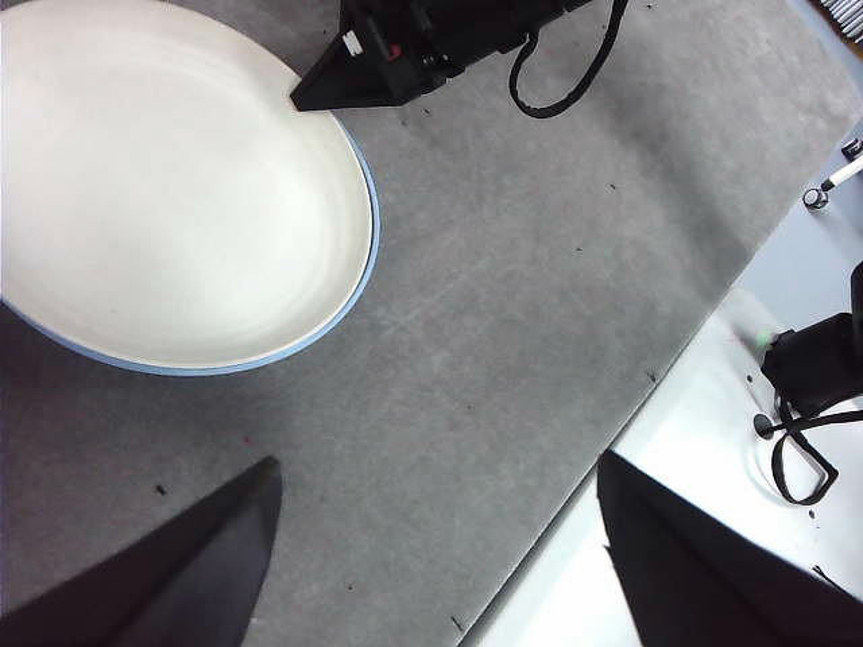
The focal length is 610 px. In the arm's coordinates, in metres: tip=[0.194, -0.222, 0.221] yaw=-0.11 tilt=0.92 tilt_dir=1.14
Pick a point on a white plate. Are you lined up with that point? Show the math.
White plate: pixel (177, 189)
Where the gripper would land if lowered straight down: (280, 579)
Gap right in the image ≈ -0.079 m
Gap up in the image ≈ 0.172 m
Image right, in the arm's axes = (cos(yaw), sin(yaw)) = (cos(-0.11), sin(-0.11)) = (0.994, -0.110)
Image up, in the arm's axes = (-sin(yaw), cos(yaw)) = (0.110, 0.994)
Move = gap right × image right + gap up × image up = -0.079 × (0.994, -0.110) + 0.172 × (0.110, 0.994) = (-0.060, 0.180) m
Goal = tip + move = (0.194, -0.222) + (-0.060, 0.180) = (0.134, -0.042) m
Distance to move = √((-0.060)² + 0.180²) = 0.190 m
Lined up (within 0.02 m)? 0.190 ≥ 0.02, so no
